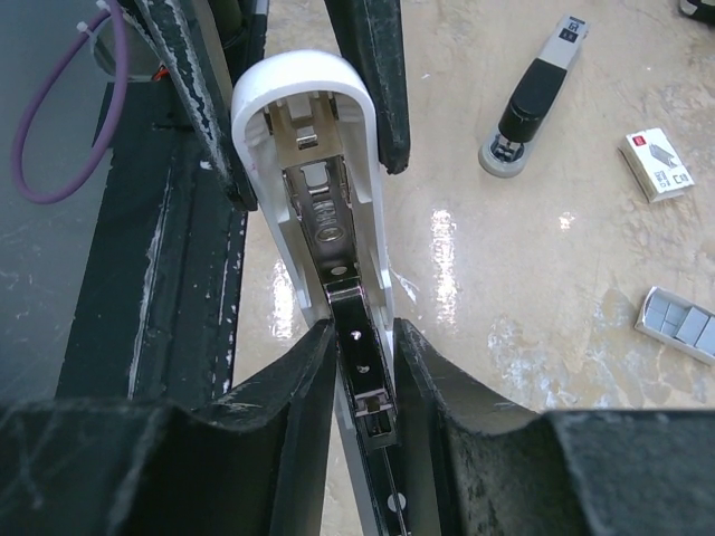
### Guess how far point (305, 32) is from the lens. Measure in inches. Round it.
about 16 inches

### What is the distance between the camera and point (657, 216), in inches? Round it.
about 13 inches

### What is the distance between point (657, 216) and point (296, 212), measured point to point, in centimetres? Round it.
about 33 centimetres

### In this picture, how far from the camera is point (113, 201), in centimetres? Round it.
about 33 centimetres

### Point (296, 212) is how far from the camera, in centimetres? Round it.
about 11 centimetres

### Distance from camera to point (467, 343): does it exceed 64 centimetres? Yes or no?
no

